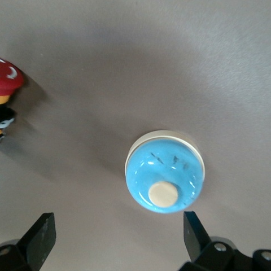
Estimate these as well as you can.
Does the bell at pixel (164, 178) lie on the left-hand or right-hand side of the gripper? Right
